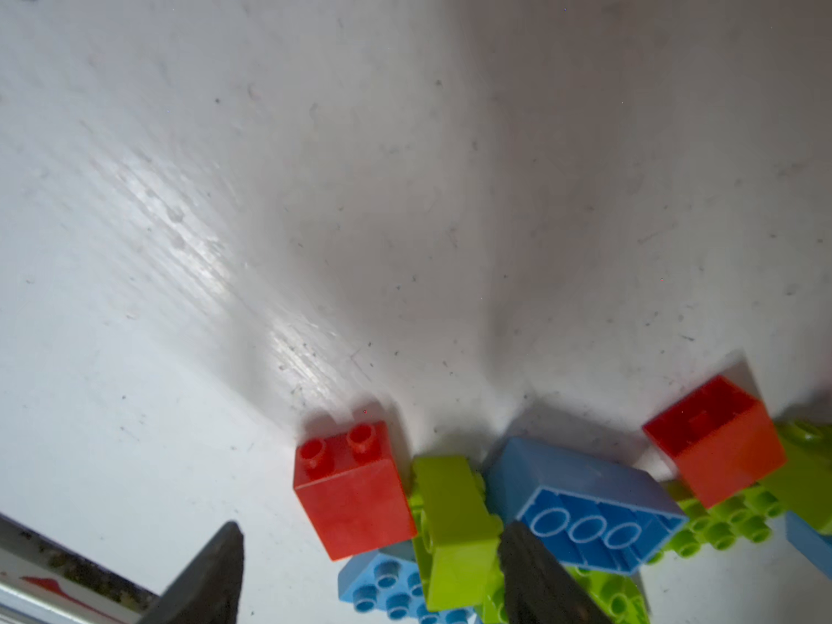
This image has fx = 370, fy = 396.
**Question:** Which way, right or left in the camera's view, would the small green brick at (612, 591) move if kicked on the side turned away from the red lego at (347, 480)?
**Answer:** left

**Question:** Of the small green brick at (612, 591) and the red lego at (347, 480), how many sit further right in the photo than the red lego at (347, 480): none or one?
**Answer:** one

